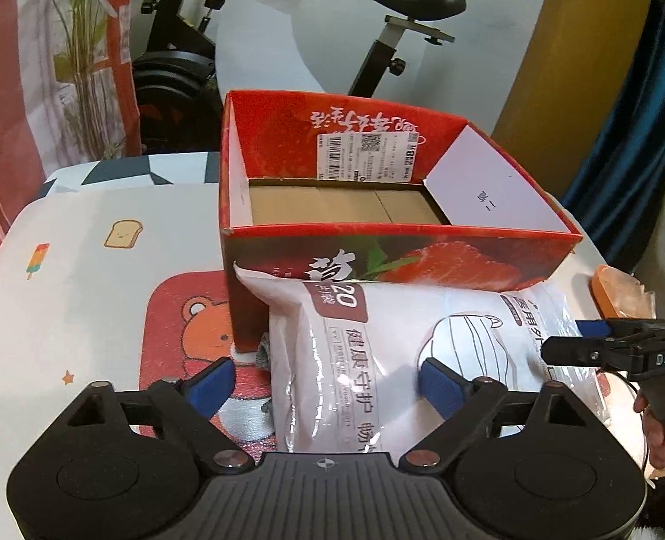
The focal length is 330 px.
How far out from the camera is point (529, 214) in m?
0.296

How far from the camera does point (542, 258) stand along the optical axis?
24.6 cm

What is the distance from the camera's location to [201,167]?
414mm

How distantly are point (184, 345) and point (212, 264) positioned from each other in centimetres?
8.9

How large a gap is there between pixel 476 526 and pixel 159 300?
0.948 feet

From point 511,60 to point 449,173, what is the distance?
509 mm

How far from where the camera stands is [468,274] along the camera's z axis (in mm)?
233

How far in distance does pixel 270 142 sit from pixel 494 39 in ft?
2.414

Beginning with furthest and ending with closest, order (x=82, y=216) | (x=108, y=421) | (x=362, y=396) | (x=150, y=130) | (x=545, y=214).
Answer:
(x=150, y=130)
(x=82, y=216)
(x=545, y=214)
(x=362, y=396)
(x=108, y=421)

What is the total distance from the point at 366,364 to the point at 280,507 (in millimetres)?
109

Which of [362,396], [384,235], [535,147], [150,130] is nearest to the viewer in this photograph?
[362,396]

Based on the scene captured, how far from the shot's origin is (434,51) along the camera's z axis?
920 millimetres

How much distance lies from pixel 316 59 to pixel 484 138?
85.2 cm

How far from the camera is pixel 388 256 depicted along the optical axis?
19.5 cm

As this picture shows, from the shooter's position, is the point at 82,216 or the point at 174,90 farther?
the point at 174,90

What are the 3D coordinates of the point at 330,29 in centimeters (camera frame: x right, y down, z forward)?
(-0.3, -81.0, 88.2)

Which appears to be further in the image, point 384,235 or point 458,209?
point 458,209

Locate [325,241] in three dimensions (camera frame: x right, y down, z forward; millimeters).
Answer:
(-4, -15, 173)

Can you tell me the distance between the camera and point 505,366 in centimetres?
18.6

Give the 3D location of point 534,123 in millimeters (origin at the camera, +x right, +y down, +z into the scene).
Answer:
(476, -352, 607)

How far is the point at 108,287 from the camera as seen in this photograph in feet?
0.850

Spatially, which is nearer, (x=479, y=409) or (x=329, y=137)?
(x=479, y=409)

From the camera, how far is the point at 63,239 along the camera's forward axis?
0.923 ft
